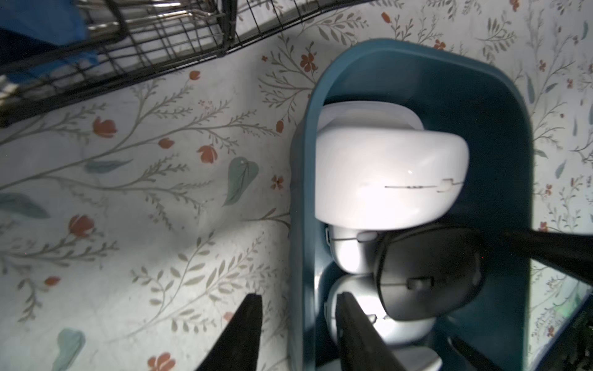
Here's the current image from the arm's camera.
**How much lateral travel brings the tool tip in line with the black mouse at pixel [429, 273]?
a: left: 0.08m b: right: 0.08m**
b

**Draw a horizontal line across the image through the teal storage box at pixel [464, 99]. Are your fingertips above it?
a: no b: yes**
a

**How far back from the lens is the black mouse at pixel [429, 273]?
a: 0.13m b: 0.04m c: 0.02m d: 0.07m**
a

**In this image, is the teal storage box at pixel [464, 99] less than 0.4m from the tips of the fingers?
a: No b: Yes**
b

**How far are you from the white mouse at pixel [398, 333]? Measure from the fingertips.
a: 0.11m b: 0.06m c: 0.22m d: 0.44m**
a

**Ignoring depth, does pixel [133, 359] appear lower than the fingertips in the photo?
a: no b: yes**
b

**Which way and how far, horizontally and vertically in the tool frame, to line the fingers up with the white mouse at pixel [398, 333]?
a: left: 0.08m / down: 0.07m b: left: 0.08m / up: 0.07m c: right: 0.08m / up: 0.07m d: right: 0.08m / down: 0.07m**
d

